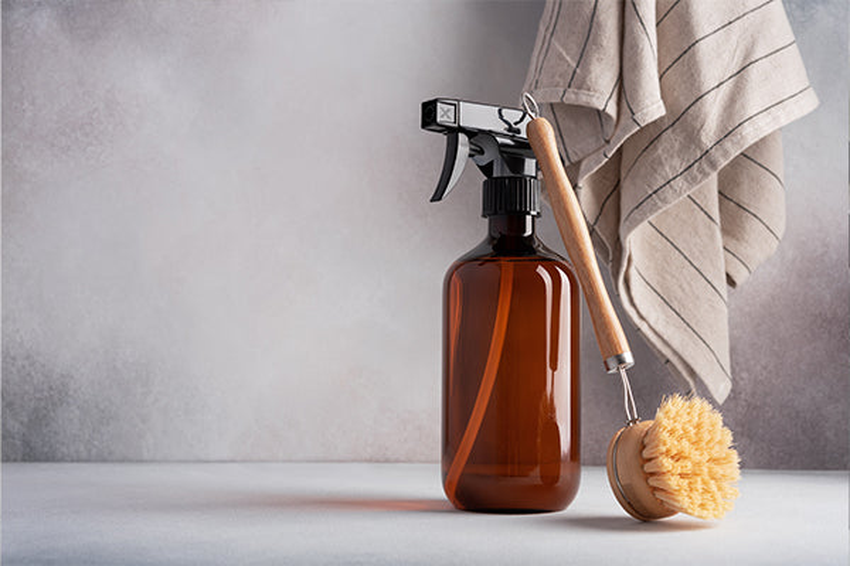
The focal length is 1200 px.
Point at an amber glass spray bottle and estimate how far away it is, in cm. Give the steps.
Position in the image: (507, 331)
Edges: (485, 105), (519, 510)
Span in pixels = √((519 - 485)² + (510 - 105)²) = 406 px
Real span ≈ 21.5 cm
Distance = focal length × real span / span in pixels = 1200 × 21.5 / 406 = 63.5 cm
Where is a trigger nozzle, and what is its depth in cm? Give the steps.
Position in the image: (452, 164)
Edges: (439, 200), (462, 133)
Span in pixels = √((462 - 439)² + (200 - 133)²) = 71 px
Real span ≈ 3.9 cm
Distance = focal length × real span / span in pixels = 1200 × 3.9 / 71 = 65.9 cm
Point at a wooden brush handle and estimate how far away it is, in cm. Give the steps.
Position in the image: (580, 245)
Edges: (537, 118), (619, 364)
Span in pixels = √((619 - 537)² + (364 - 118)²) = 259 px
Real span ≈ 13.3 cm
Distance = focal length × real span / span in pixels = 1200 × 13.3 / 259 = 61.6 cm
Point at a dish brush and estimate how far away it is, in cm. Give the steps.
Position in the image: (680, 425)
Edges: (523, 98), (706, 518)
Span in pixels = √((706 - 523)² + (518 - 98)²) = 458 px
Real span ≈ 22.8 cm
Distance = focal length × real span / span in pixels = 1200 × 22.8 / 458 = 59.7 cm
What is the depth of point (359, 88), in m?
0.877
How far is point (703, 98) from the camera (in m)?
0.746
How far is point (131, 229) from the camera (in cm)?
86.5
